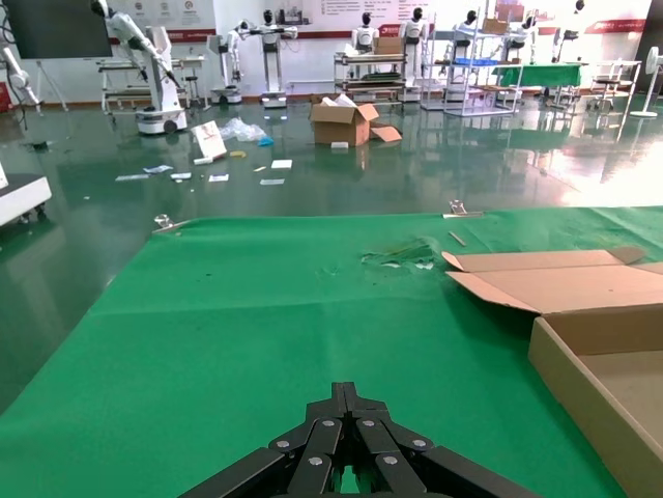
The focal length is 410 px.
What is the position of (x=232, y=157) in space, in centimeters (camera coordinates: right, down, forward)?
(-91.3, -85.2, 386.0)

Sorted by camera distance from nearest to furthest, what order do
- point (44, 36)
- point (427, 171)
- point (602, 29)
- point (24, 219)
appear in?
1. point (24, 219)
2. point (427, 171)
3. point (44, 36)
4. point (602, 29)

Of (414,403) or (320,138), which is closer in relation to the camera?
(414,403)

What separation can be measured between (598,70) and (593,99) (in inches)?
17.62

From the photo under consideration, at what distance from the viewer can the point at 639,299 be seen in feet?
1.508

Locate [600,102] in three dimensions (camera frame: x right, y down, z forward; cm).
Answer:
(356.9, -190.0, 528.1)

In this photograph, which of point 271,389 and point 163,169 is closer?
point 271,389

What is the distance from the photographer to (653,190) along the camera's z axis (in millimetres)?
2881

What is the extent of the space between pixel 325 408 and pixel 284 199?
2862mm

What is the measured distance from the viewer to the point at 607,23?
5083 mm

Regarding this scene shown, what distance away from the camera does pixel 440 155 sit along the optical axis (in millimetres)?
3766

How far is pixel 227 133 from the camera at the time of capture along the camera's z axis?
173.24 inches

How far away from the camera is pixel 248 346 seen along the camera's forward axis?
43.9cm

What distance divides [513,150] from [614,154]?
881 millimetres

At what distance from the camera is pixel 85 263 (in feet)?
7.032

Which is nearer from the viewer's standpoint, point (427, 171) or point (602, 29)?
point (427, 171)

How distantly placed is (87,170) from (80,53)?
1703mm

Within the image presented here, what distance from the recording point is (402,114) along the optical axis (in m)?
5.130

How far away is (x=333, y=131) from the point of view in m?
4.064

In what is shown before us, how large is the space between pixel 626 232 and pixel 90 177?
367.2 cm

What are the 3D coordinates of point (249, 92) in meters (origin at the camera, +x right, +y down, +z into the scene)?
(-1.118, -2.164, 5.699)

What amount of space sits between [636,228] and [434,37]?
15.515 feet

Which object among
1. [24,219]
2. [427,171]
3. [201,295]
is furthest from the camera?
[427,171]
